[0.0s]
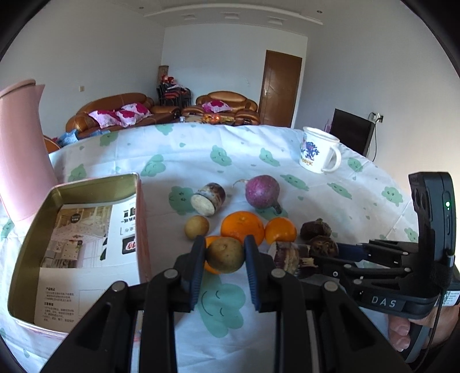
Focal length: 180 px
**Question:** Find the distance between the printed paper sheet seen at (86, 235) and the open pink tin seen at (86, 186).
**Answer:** About 7.2 cm.

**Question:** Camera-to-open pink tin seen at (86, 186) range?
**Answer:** About 19.3 cm.

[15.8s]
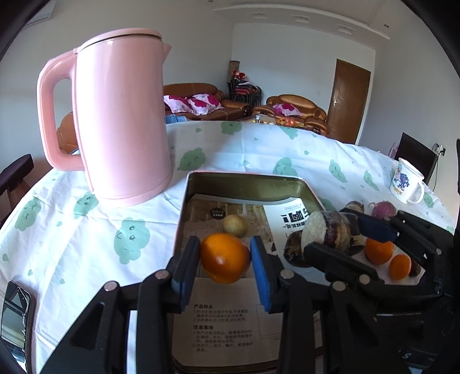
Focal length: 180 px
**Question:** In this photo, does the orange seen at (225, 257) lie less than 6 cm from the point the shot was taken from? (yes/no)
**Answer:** No.

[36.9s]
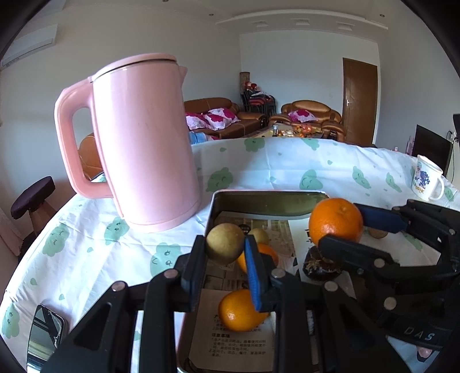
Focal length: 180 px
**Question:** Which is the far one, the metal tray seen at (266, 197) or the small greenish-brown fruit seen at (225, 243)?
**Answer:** The metal tray.

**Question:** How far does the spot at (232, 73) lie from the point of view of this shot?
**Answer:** About 351.2 cm.

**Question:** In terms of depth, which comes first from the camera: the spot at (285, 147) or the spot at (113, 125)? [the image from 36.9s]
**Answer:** The spot at (113, 125).

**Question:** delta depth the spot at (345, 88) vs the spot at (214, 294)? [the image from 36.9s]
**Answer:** About 255.9 cm.

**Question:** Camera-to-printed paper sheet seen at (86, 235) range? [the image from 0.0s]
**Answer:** About 16.7 cm.

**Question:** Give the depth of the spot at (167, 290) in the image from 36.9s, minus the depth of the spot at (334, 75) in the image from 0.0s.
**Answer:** -182.9 cm.

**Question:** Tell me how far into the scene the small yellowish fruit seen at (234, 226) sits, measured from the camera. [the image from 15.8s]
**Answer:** About 17.6 cm.

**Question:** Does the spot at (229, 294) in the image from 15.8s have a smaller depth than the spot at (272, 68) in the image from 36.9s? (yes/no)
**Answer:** Yes.

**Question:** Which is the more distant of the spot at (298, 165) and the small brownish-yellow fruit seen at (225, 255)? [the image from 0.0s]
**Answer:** The spot at (298, 165).

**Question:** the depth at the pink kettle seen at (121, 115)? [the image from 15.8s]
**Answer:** About 16.0 cm.

